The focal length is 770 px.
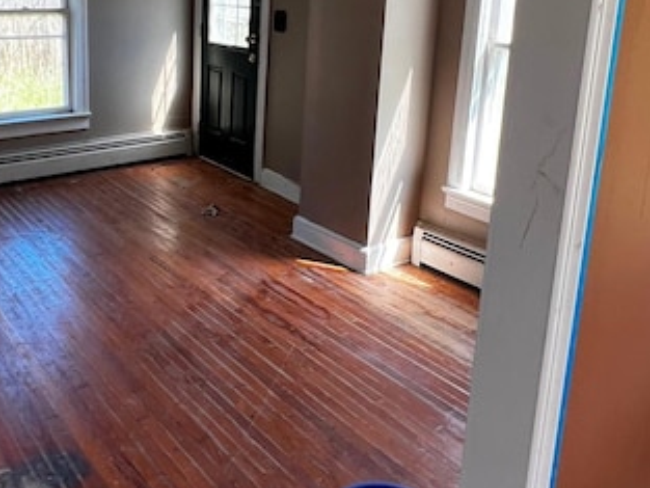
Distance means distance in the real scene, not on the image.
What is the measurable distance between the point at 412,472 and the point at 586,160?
1669 mm

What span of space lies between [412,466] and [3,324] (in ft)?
6.30

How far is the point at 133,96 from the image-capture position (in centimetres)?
588

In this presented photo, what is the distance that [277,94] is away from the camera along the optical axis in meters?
5.35

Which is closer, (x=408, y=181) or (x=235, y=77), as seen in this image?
(x=408, y=181)

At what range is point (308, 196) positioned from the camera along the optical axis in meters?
4.59

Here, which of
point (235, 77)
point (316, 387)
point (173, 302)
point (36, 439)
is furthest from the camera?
point (235, 77)

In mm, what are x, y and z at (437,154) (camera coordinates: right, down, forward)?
(598, -491, 4277)

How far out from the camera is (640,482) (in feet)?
5.92

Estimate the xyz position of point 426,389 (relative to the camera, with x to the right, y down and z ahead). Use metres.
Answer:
(0.40, 0.58, 3.18)

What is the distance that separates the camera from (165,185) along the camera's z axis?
220 inches

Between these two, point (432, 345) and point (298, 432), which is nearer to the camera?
point (298, 432)

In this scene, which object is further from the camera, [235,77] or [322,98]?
[235,77]

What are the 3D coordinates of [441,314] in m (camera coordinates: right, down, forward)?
(0.56, 0.34, 3.88)

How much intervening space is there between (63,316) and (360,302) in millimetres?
1471

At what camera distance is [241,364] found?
10.6 feet

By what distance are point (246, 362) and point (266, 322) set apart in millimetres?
407

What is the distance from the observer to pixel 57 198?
16.9ft

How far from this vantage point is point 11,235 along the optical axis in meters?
4.43

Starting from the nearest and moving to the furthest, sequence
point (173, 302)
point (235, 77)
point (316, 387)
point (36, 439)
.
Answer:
point (36, 439)
point (316, 387)
point (173, 302)
point (235, 77)

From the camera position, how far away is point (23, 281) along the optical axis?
3825 millimetres

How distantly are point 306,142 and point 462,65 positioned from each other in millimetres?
1000

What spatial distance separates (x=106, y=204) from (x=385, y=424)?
2.93 meters
